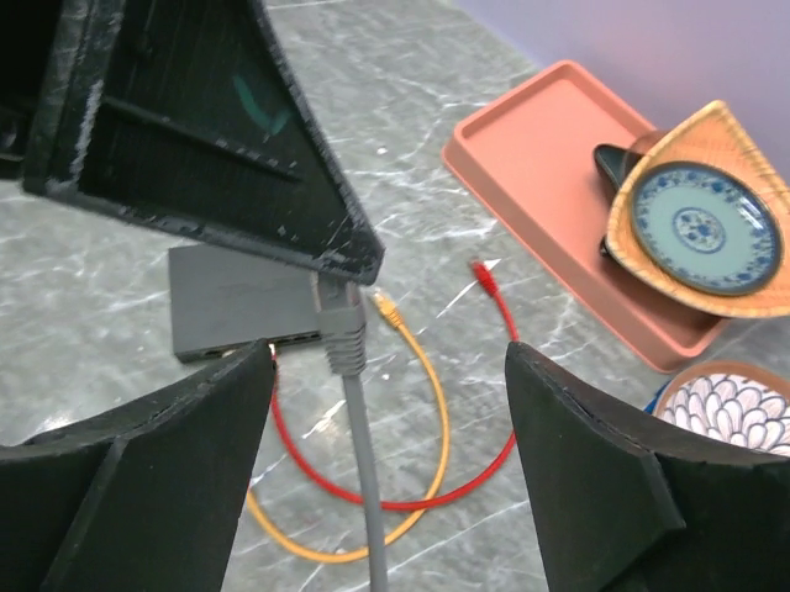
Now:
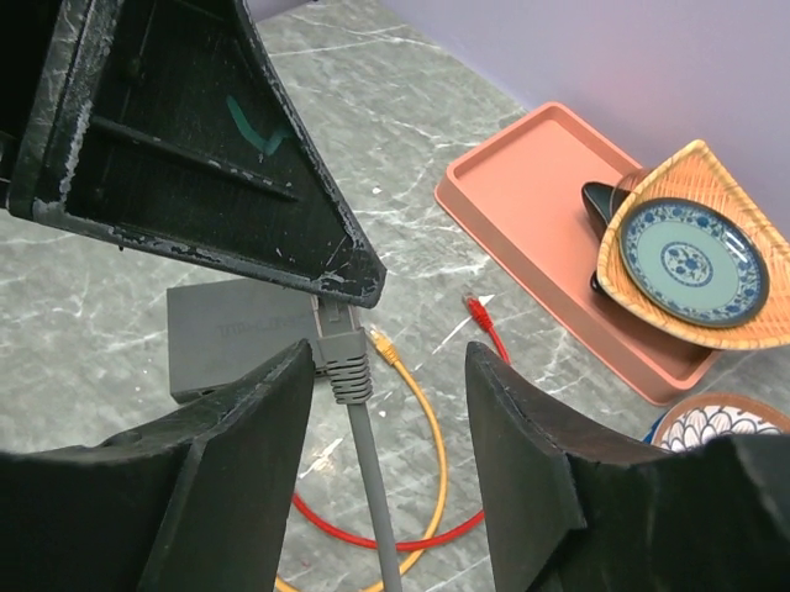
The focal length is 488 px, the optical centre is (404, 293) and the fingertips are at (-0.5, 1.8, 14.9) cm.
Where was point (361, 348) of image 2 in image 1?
[358, 323]
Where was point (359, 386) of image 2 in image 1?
[354, 359]
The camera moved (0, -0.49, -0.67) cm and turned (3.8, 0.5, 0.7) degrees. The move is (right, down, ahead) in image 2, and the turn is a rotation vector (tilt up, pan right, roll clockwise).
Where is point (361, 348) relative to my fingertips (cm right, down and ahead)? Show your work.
In image 1: (358, 323)
Lens distortion: small
Corrected for the turn = (358, 323) rotated by (-3.8, -0.5, -0.7) degrees = (354, 356)
Disparity in y = 356 - 348 = 8 px, too small to triangulate
Depth by eye: about 14.6 cm
Right of the camera = (x - centre x) * depth / focal length = (361 - 404) * 14.6 / 488 = -1.3 cm
Down from the camera = (y - centre y) * depth / focal length = (348 - 293) * 14.6 / 488 = 1.6 cm
From the fingertips = (right, down, depth) - fingertips = (-1.3, 1.6, 14.6) - (-0.5, 1.8, 14.9) = (-0.8, -0.2, -0.3) cm
Would closing now pinch that exact spot? yes
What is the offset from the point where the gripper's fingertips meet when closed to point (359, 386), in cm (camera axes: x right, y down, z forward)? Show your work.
In image 1: (354, 359)
Lens distortion: too large to triangulate
Depth by eye: about 14.8 cm
Right of the camera = (x - centre x) * depth / focal length = (359 - 404) * 14.8 / 488 = -1.4 cm
Down from the camera = (y - centre y) * depth / focal length = (386 - 293) * 14.8 / 488 = 2.8 cm
From the fingertips = (right, down, depth) - fingertips = (-1.4, 2.8, 14.8) - (-0.5, 1.8, 14.9) = (-0.9, 1.0, -0.1) cm
Would closing now pinch that exact spot? yes
